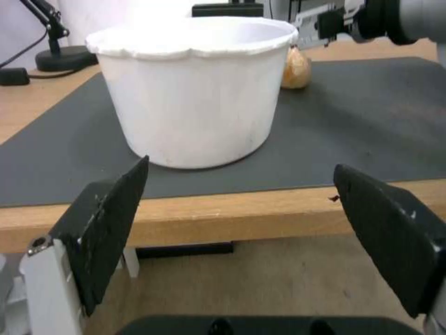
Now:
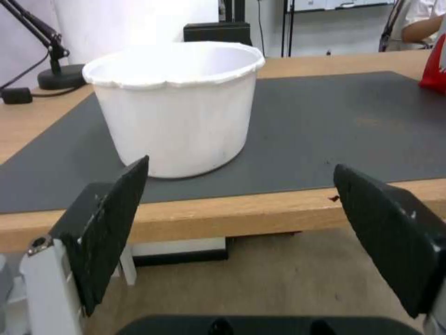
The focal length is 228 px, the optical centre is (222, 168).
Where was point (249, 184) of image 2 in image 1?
[281, 178]
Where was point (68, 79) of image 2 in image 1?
[69, 60]
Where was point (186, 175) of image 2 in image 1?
[207, 165]
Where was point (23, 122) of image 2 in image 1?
[19, 105]
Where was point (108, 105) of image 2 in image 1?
[117, 81]
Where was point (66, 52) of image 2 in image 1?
[66, 32]
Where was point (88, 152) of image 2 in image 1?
[92, 138]
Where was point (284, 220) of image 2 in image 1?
[325, 221]
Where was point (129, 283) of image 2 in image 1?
[132, 275]
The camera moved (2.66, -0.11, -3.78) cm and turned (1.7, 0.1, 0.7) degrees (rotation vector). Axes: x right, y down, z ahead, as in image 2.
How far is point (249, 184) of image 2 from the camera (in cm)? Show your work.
In image 1: (281, 178)
Lens distortion: small
With the camera's turn undone = (281, 178) rotated by (-1.7, -0.1, -0.7) degrees = (281, 184)
Shift in x = 281 - 249 = 32 px
Pixels from centre = 281 - 222 = 59 px
Depth = (focal length * move right - pixels from centre * move ahead) / shift = (228 * 2.66 - 59 * (-3.78)) / 32 = (606.48 - (-223.02)) / 32 = 829.5 / 32 = 25.9 cm
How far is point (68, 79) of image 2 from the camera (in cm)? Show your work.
In image 1: (69, 60)
Lens distortion: small, but non-square pixels can throw off triangulation
Depth by eye ~ 58.9 cm
